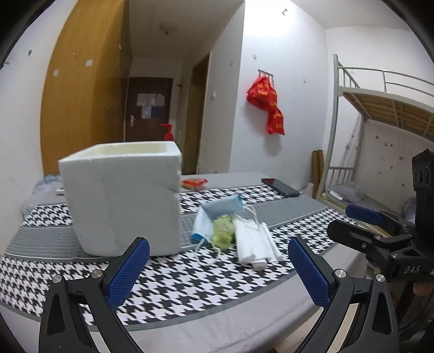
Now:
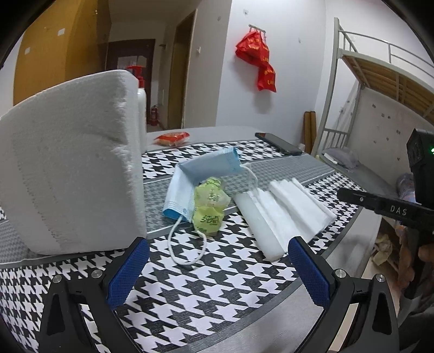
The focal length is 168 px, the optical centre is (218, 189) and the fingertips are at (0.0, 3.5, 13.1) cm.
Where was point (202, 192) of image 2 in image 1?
[218, 223]
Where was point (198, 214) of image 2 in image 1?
[215, 236]
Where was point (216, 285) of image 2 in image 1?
[224, 278]
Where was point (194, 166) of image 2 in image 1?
[212, 207]
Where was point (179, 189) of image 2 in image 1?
[202, 222]
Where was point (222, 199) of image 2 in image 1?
[231, 228]
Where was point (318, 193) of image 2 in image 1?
[306, 226]
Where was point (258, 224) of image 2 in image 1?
[254, 245]
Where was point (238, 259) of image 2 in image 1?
[239, 265]
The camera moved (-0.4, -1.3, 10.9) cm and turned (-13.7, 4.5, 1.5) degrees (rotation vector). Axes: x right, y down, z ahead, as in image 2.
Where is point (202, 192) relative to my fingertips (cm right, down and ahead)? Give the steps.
Match in image 1: (218, 223)
Lens distortion: small
Corrected for the turn = (218, 223) rotated by (13.7, -4.5, -1.5) degrees = (205, 183)
Shift in y = 183 − 192 = -9 px, too small to triangulate
Depth ≈ 17.8 cm
Right of the camera = (x − centre x) × depth ÷ focal length = (202 − 218) × 17.8 ÷ 168 = -1.7 cm
Down from the camera = (y − centre y) × depth ÷ focal length = (192 − 189) × 17.8 ÷ 168 = 0.3 cm
From the fingertips = (right, down, depth) − fingertips = (-1.7, 0.3, 17.8) − (0.0, 3.5, 13.1) = (-1.7, -3.2, 4.7) cm
Would the fingertips close on that exact spot? no
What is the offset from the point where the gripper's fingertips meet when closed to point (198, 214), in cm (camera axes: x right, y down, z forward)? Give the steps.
Match in image 1: (215, 236)
Lens distortion: too large to triangulate
Depth ≈ 17.6 cm
Right of the camera = (x − centre x) × depth ÷ focal length = (198 − 218) × 17.6 ÷ 168 = -2.1 cm
Down from the camera = (y − centre y) × depth ÷ focal length = (214 − 189) × 17.6 ÷ 168 = 2.6 cm
From the fingertips = (right, down, depth) − fingertips = (-2.1, 2.6, 17.6) − (0.0, 3.5, 13.1) = (-2.1, -0.9, 4.5) cm
Would the fingertips close on that exact spot? no
